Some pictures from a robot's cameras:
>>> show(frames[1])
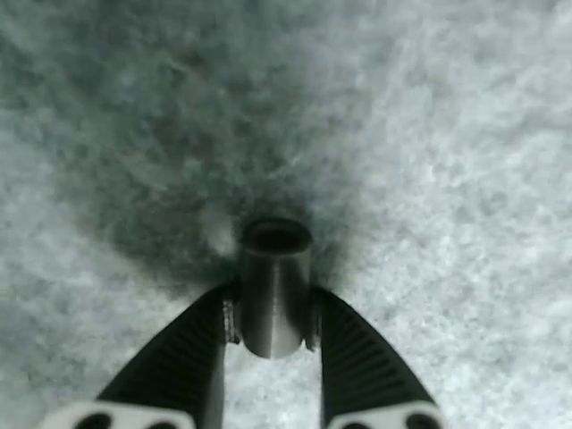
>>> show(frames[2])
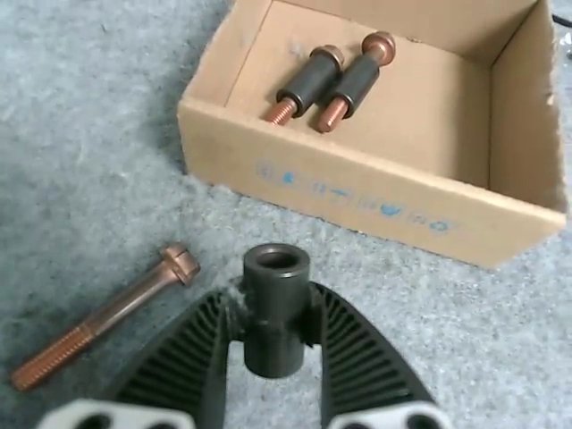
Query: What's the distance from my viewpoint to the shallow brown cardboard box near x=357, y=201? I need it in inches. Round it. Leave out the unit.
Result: 7
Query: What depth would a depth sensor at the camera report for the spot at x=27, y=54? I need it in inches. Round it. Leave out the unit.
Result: 8
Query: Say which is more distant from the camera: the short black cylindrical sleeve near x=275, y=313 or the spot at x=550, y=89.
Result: spot at x=550, y=89
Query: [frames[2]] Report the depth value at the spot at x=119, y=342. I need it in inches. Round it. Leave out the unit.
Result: 6
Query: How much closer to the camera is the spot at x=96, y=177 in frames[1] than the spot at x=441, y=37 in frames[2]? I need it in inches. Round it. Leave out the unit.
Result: 6
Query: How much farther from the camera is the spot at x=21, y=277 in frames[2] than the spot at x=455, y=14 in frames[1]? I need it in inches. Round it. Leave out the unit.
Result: 3
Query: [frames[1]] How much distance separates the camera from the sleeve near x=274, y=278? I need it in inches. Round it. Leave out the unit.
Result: 4
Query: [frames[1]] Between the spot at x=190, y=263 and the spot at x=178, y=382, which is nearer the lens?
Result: spot at x=178, y=382
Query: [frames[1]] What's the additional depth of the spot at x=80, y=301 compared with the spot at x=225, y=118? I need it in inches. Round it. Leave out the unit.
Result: 1
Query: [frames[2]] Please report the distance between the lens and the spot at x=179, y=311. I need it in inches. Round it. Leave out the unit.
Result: 6
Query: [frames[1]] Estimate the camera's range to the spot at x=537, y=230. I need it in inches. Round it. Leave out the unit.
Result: 4
